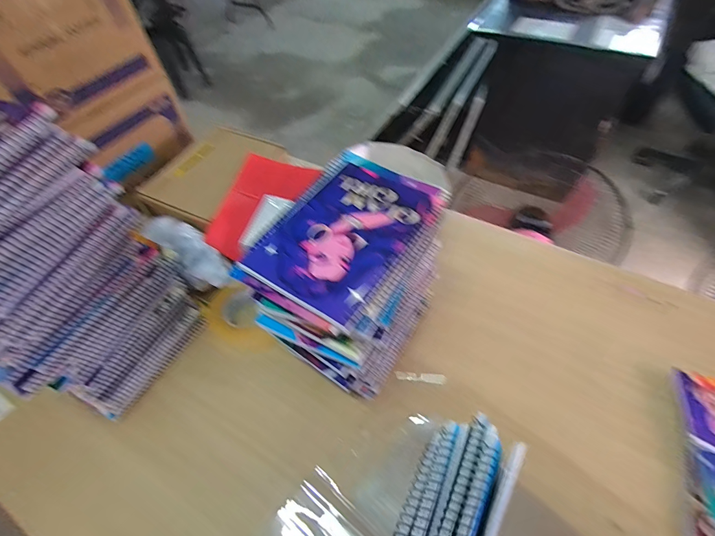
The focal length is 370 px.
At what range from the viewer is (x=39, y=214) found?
390 millimetres

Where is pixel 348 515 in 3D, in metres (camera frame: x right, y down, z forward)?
(-0.012, 0.327, 0.492)

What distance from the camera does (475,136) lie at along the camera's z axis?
2.261m

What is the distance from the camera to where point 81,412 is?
73.4 cm

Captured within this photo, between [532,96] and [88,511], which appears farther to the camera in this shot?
[532,96]

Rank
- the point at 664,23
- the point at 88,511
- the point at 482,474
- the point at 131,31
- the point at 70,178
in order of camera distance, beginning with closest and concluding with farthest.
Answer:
the point at 482,474
the point at 70,178
the point at 88,511
the point at 131,31
the point at 664,23

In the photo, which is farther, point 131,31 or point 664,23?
point 664,23

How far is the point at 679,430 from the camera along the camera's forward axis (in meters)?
0.526

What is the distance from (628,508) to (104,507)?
80.6 centimetres

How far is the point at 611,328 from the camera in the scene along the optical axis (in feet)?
2.044

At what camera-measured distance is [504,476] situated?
10.95 inches

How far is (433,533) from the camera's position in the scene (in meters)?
0.258

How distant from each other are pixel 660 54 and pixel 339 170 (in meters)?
1.879

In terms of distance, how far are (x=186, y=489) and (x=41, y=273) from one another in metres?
0.466

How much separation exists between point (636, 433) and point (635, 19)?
2.042 meters

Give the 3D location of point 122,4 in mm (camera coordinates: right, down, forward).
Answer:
(-571, -640, 905)

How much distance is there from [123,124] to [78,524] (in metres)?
0.833

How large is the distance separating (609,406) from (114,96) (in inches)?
46.86

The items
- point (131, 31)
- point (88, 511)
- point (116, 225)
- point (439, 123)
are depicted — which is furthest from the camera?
point (439, 123)

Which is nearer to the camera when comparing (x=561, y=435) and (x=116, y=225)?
(x=116, y=225)

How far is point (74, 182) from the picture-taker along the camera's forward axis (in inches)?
16.31

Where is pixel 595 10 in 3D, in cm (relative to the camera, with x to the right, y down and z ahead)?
(114.2, -123.9, 179.1)

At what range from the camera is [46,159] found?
389mm
